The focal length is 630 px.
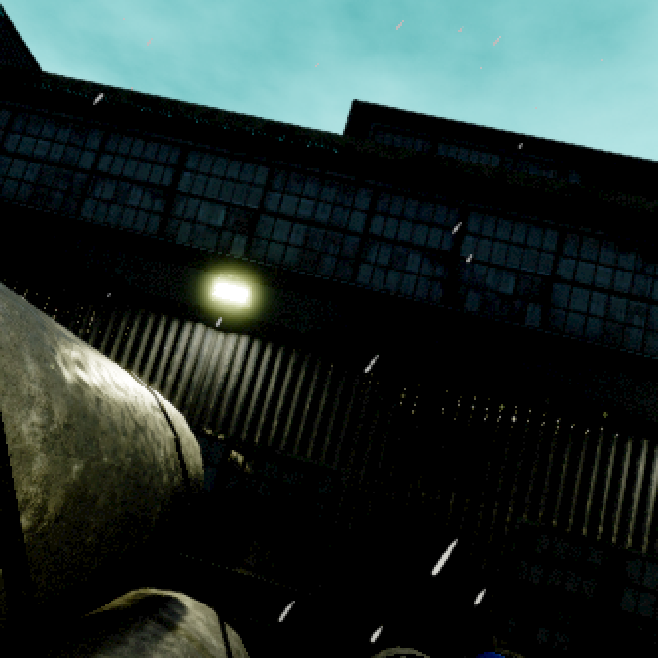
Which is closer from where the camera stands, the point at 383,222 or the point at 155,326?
the point at 155,326

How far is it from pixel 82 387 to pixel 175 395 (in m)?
5.00

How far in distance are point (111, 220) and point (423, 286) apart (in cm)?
428

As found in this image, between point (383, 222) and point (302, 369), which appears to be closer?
point (302, 369)

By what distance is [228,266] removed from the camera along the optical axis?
324 inches

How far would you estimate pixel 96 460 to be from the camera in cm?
282

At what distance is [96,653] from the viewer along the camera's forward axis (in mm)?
3395

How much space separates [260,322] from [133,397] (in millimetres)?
4088

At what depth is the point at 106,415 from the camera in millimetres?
3128

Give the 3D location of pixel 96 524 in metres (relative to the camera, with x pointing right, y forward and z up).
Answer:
(-1.12, 2.88, -0.94)

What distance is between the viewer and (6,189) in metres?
8.57

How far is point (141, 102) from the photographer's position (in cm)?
866

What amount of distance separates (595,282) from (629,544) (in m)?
3.18

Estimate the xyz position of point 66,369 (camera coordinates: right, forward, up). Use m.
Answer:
(-1.20, 2.76, -0.19)

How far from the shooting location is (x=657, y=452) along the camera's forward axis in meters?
7.84

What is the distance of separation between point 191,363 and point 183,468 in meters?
3.24

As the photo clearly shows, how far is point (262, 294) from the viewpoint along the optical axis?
321 inches

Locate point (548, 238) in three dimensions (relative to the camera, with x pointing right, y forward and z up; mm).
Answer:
(2763, 8643, 1145)

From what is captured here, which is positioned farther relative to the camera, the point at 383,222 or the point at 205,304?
the point at 383,222

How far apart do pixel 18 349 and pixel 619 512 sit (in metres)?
7.28

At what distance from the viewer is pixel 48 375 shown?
245cm
